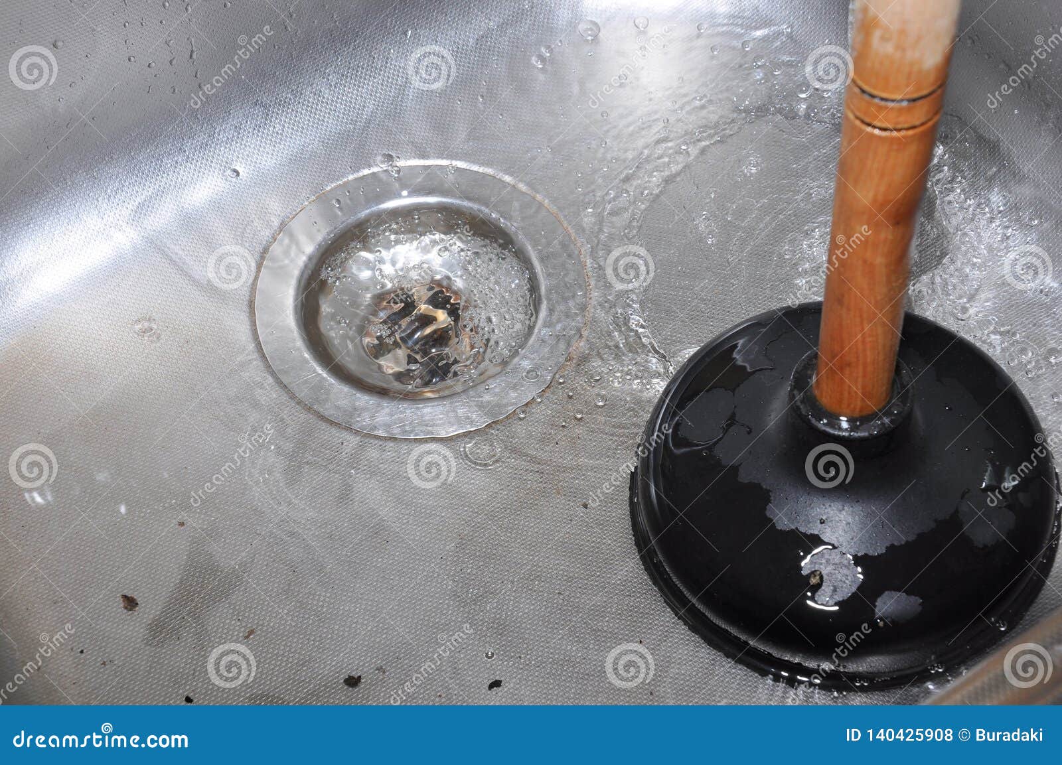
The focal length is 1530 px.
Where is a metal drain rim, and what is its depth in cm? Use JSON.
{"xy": [399, 192], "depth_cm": 53.4}
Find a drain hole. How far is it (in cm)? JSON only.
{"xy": [422, 300], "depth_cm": 52.1}
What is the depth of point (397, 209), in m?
0.532
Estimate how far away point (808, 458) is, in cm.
42.0
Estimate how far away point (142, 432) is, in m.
0.502
